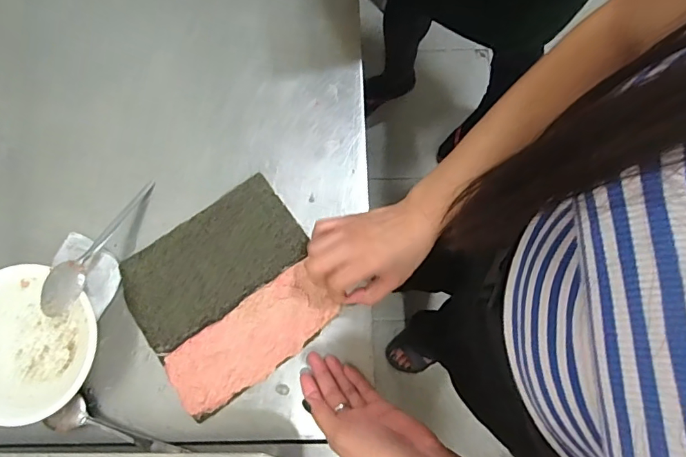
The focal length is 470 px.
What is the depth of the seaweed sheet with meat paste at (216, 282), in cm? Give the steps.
Opposite edges: (147, 343), (308, 236)
Actual size across the view ≈ 19.9 cm
Apparent size = √((308 - 147)² + (343 - 236)²) = 193 px
Depth = focal length · actual size / apparent size = 470 · 19.9 / 193 = 48.5 cm
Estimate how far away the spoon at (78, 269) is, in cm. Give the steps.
Opposite edges: (148, 185), (54, 318)
Actual size across the view ≈ 16.8 cm
Apparent size = √((148 - 54)² + (318 - 185)²) = 163 px
Depth = focal length · actual size / apparent size = 470 · 16.8 / 163 = 48.4 cm
